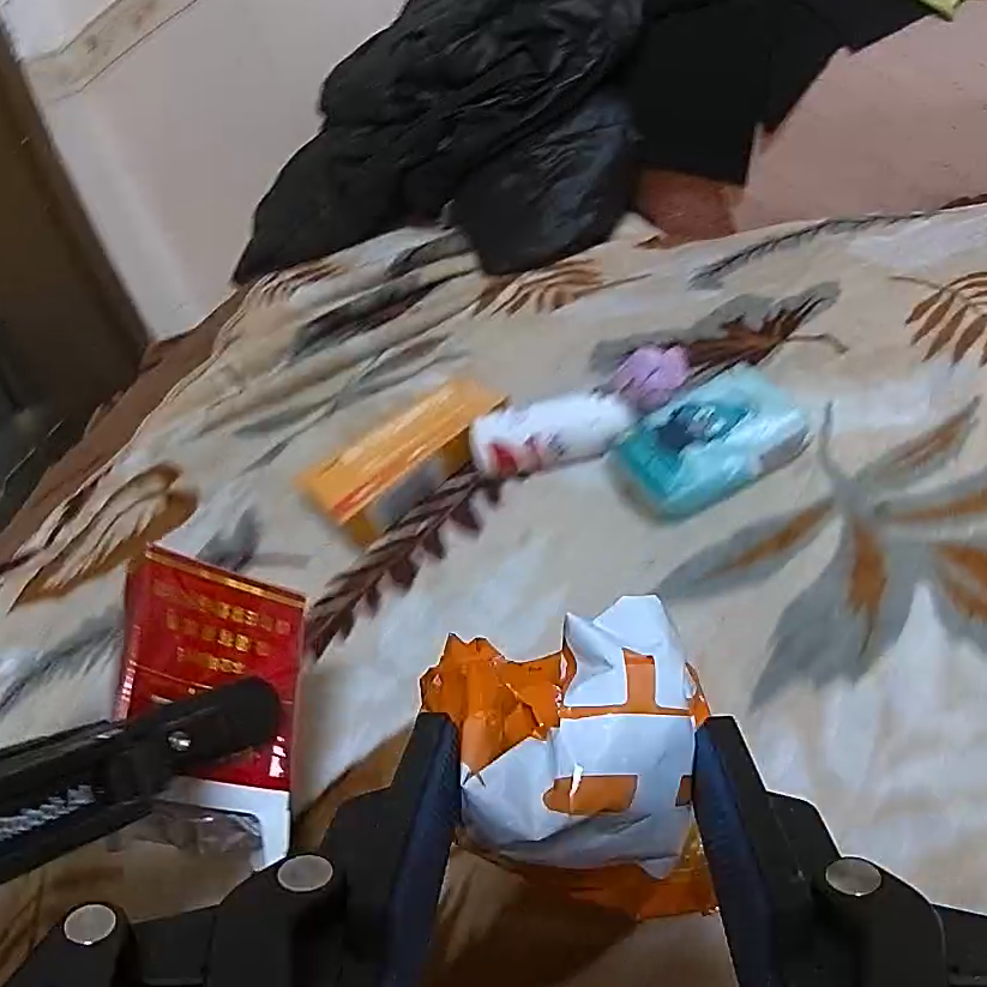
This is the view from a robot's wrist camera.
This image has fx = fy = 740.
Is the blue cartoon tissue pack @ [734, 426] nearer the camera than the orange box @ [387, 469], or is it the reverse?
The blue cartoon tissue pack

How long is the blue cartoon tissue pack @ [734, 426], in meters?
Roughly 0.077 meters

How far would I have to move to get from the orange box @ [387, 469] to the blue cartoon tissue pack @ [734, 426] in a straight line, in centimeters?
Roughly 16.0 centimeters

